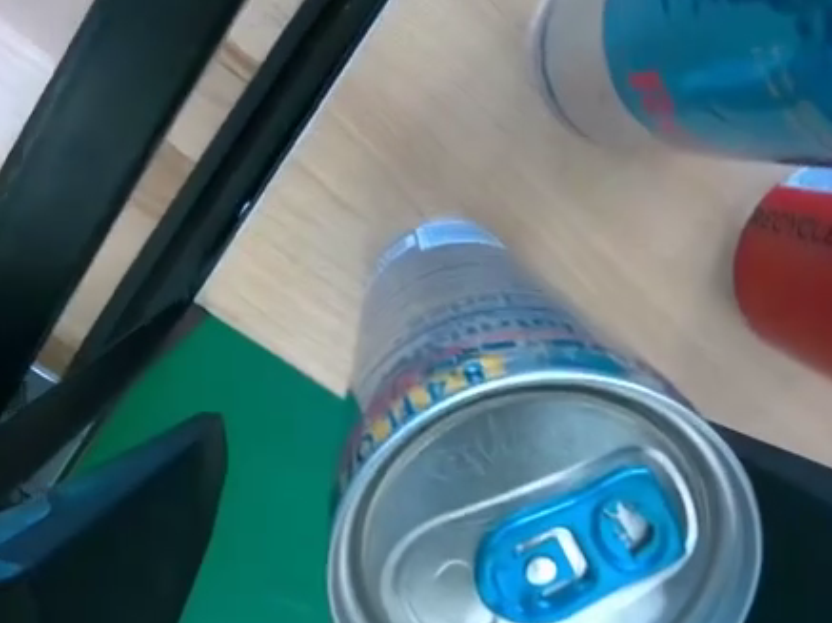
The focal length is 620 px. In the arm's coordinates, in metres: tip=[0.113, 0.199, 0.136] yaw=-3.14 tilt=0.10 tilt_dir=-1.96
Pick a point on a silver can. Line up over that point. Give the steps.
Silver can: at (547, 543)
Spot straight below the gripper: (450, 442)
Offset right in the picture ≈ 0.007 m
Offset up in the picture ≈ 0.004 m
Picture right, in the arm's axes = (cos(yaw), sin(yaw)) = (cos(-3.14), sin(-3.14)) = (-1.000, -0.002)
Picture up, in the arm's axes = (-sin(yaw), cos(yaw)) = (0.002, -1.000)
Move = offset right × picture right + offset up × picture up = 0.007 × (-1.000, -0.002) + 0.004 × (0.002, -1.000) = (-0.007, -0.004) m
New position = tip + move = (0.113, 0.199) + (-0.007, -0.004) = (0.106, 0.195) m
Distance to move = √((-0.007)² + (-0.004)²) = 0.008 m
Lined up to begin with (within 0.02 m)? 0.008 < 0.02, so yes
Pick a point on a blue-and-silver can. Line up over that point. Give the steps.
Blue-and-silver can: at (796, 73)
Spot straight below the gripper: (450, 442)
Offset right in the picture ≈ 0.037 m
Offset up in the picture ≈ 0.057 m
Picture right, in the arm's axes = (cos(yaw), sin(yaw)) = (cos(-3.14), sin(-3.14)) = (-1.000, -0.002)
Picture up, in the arm's axes = (-sin(yaw), cos(yaw)) = (0.002, -1.000)
Move = offset right × picture right + offset up × picture up = 0.037 × (-1.000, -0.002) + 0.057 × (0.002, -1.000) = (-0.037, -0.057) m
New position = tip + move = (0.113, 0.199) + (-0.037, -0.057) = (0.076, 0.142) m
Distance to move = √((-0.037)² + (-0.057)²) = 0.068 m
Lined up to begin with (within 0.02 m)? 0.068 ≥ 0.02, so no
